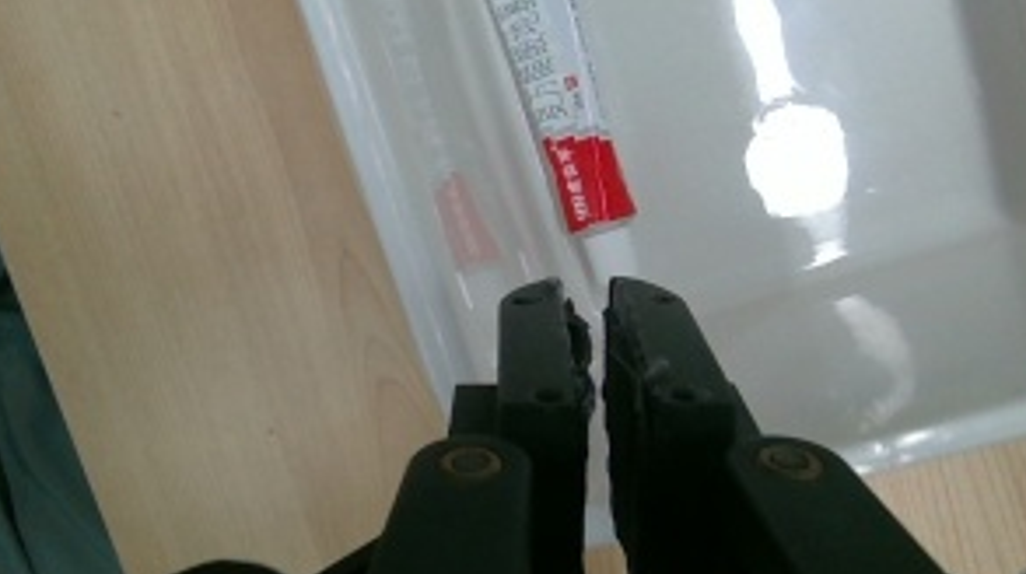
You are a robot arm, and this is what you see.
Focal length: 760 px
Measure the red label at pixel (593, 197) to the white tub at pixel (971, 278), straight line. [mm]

It comes to 120 millimetres.

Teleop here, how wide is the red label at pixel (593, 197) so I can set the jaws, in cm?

roughly 2 centimetres

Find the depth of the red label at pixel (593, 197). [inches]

9 inches, roughly.

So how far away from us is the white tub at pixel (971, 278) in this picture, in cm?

Around 23 centimetres.

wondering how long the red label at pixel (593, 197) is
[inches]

It's 1 inch long.

